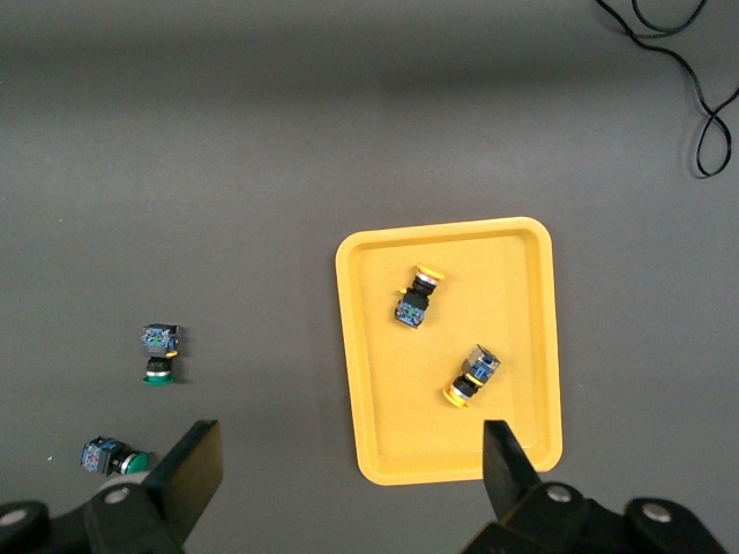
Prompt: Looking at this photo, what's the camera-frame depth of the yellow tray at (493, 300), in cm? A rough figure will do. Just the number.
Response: 58

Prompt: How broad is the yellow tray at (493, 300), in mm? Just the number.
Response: 265

